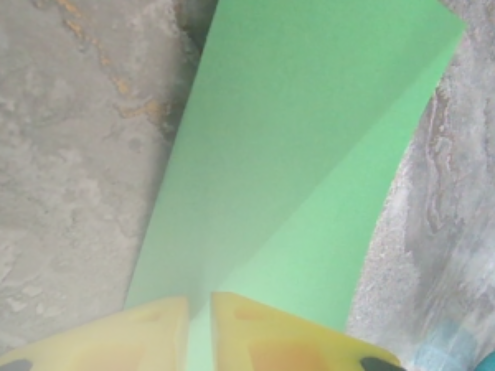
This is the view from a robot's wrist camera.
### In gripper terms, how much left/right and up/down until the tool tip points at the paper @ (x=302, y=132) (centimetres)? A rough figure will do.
2 right and 3 up

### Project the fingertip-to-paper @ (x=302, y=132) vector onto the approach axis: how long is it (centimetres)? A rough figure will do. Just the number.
2

